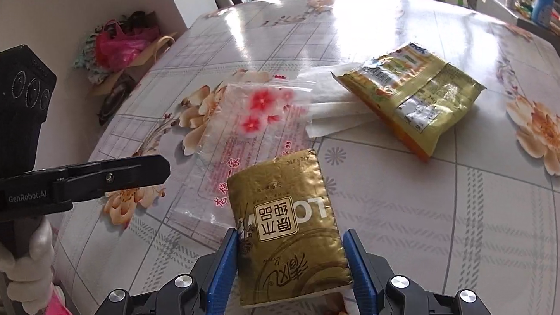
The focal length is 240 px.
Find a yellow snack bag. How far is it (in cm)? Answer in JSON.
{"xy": [416, 94], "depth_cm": 14.2}
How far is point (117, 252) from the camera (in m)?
0.155
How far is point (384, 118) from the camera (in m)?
0.155
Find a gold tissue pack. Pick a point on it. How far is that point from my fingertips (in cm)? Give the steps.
Where the fingertips would meet: at (296, 243), depth: about 12.9 cm
Gold tissue pack: at (288, 230), depth: about 10.1 cm
Forward = object depth - fingertip depth = 10.1 - 12.9 = -2.8 cm
Right of the fingertips: about -0.4 cm
Down from the fingertips: about -1.4 cm
Distance = sqrt(forward^2 + right^2 + down^2) = sqrt((-2.8)^2 + (-0.4)^2 + (-1.4)^2) = 3.2 cm
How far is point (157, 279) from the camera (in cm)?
13.6
